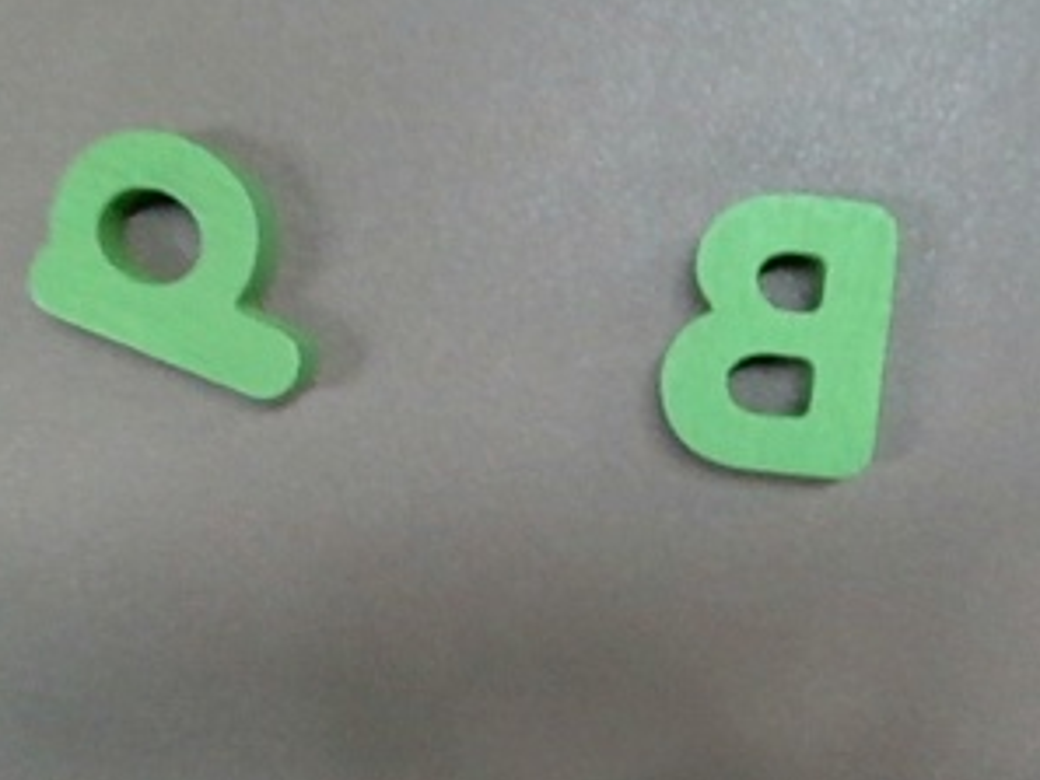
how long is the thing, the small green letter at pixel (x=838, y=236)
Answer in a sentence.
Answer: Lengthwise, the small green letter at pixel (x=838, y=236) comes in at around 3.0 centimeters.
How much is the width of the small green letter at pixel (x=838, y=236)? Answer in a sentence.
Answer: The physical width of the small green letter at pixel (x=838, y=236) comes out to 2.1 centimeters.
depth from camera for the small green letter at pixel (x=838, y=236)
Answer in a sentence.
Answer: Measured from the camera, the small green letter at pixel (x=838, y=236) is 14.9 centimeters away.
